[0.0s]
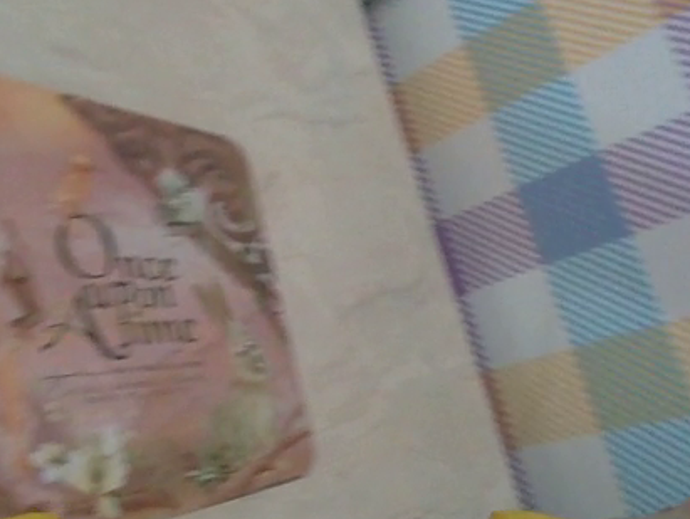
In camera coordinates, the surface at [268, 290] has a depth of 32.9 cm.
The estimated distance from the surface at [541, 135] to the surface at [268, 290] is 47.5 cm.
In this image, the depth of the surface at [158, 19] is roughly 47.3 cm.
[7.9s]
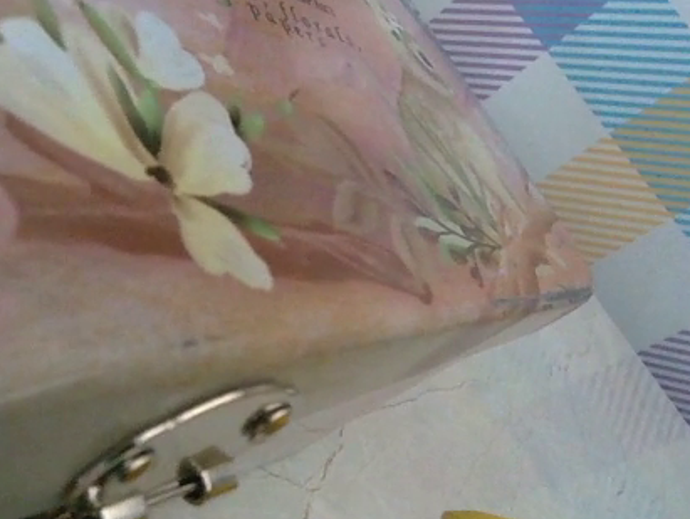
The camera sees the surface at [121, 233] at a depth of 6.1 cm.
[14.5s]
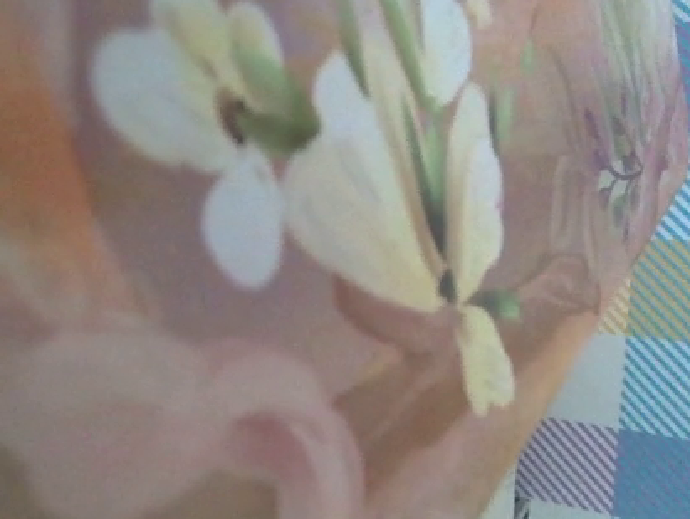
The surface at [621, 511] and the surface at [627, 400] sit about 10.8 cm from each other.
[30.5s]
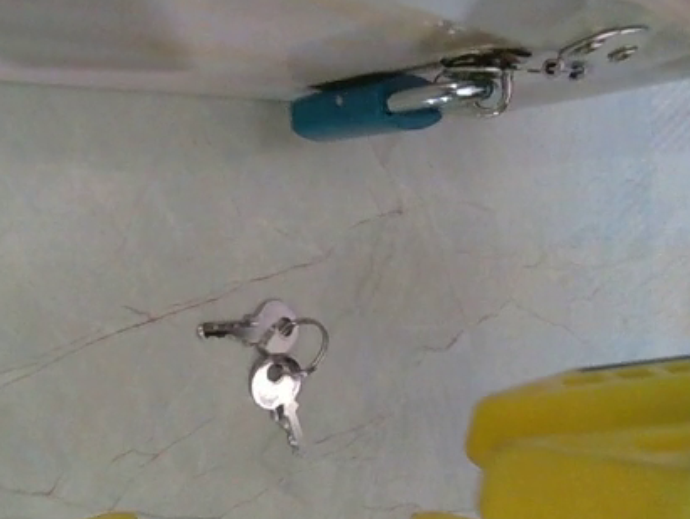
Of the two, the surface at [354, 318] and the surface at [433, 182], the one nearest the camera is the surface at [354, 318].
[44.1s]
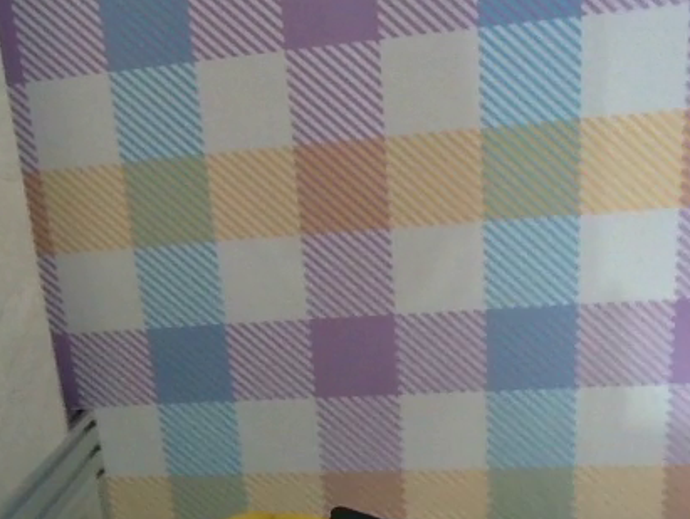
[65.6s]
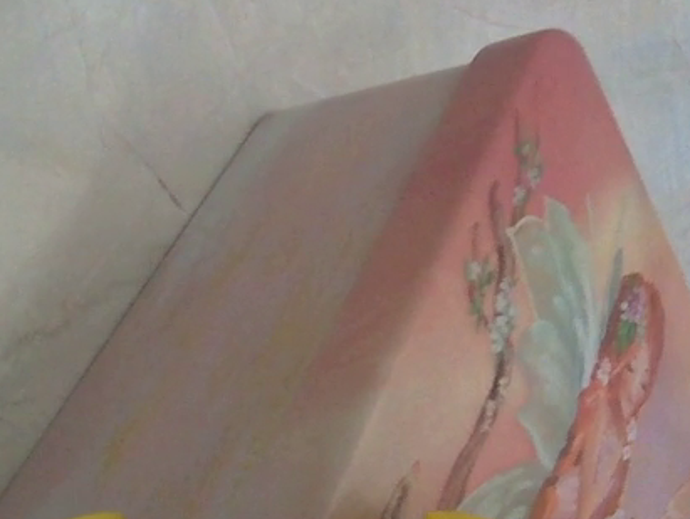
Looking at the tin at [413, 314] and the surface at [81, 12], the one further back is the surface at [81, 12].
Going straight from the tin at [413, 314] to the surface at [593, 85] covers 7.2 cm.
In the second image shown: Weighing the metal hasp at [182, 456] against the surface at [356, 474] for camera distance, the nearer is the metal hasp at [182, 456].
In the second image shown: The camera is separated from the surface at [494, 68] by 61.0 cm.
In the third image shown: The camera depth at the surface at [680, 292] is 59.3 cm.
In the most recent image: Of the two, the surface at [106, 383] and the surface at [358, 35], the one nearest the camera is the surface at [106, 383].
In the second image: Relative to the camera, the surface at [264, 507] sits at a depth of 15.3 cm.
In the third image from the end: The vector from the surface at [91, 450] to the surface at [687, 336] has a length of 46.2 cm.
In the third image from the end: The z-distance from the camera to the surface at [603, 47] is 13.1 cm.
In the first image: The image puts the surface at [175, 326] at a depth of 27.4 cm.
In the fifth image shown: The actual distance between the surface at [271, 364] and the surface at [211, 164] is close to 21.5 cm.
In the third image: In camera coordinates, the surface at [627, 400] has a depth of 62.1 cm.
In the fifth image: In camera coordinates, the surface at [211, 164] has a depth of 64.8 cm.
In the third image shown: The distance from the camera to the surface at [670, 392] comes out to 60.4 cm.
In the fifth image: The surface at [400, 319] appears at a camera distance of 67.3 cm.
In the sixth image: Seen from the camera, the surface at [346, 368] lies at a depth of 9.8 cm.
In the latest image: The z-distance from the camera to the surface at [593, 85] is 14.1 cm.
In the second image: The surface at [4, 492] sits 5.7 cm from the camera.
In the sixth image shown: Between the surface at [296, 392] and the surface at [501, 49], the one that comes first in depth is the surface at [296, 392].
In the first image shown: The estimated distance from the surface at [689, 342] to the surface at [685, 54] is 26.1 cm.
